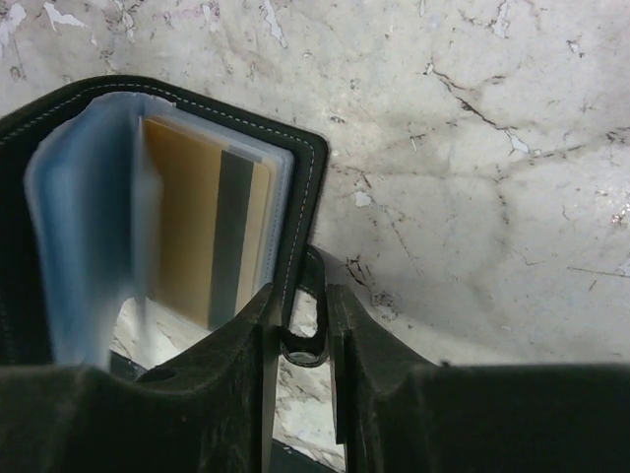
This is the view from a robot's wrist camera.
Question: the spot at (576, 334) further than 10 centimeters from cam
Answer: yes

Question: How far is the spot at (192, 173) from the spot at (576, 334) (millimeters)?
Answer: 140 millimeters

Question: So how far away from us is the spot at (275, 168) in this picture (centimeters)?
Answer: 13.8 centimeters

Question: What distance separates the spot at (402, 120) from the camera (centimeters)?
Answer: 12.7 centimeters

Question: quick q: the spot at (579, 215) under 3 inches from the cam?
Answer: no

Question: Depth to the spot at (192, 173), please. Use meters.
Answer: 0.152 meters

